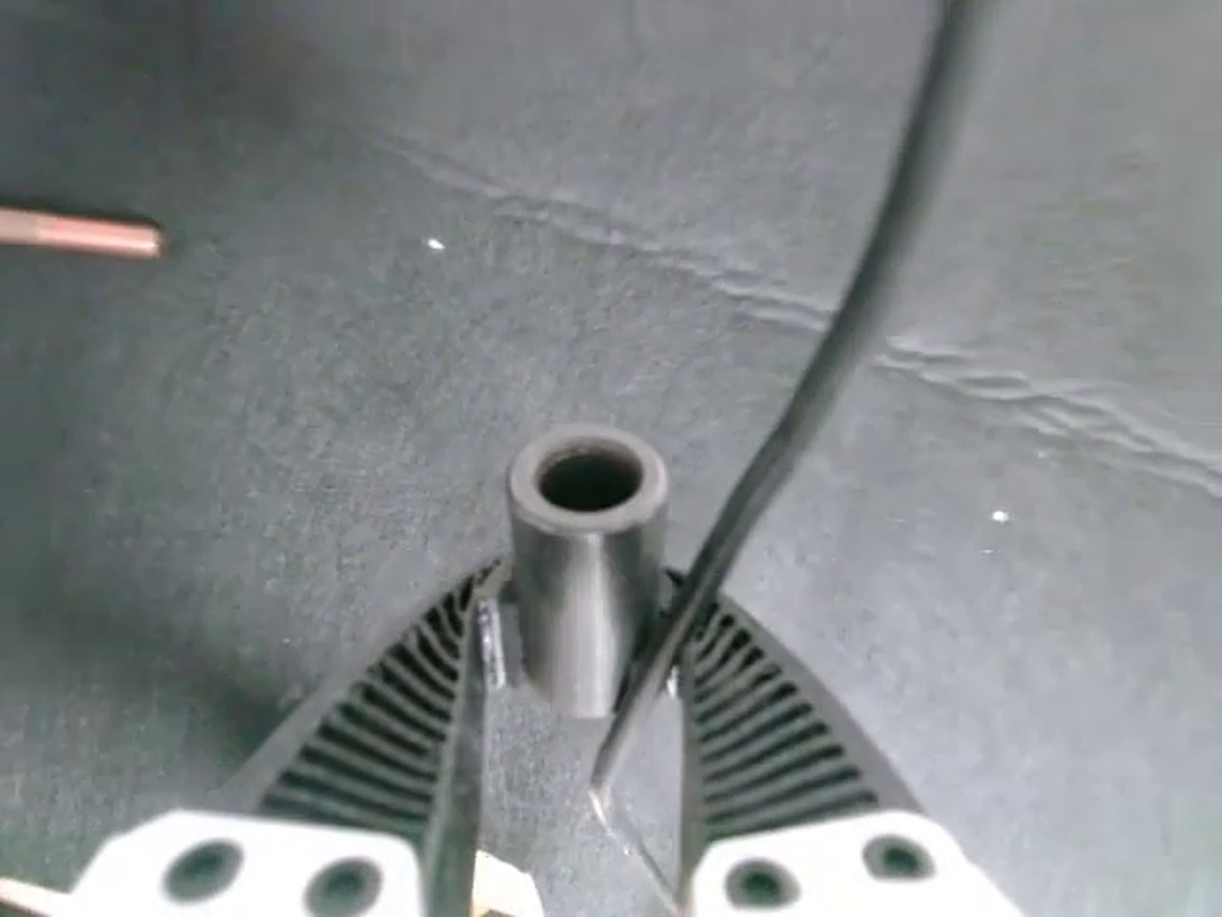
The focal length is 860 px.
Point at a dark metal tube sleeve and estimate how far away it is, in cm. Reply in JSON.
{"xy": [587, 486], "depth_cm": 11.7}
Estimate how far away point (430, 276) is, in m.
0.285
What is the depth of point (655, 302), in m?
0.292
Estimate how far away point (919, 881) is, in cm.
7.4
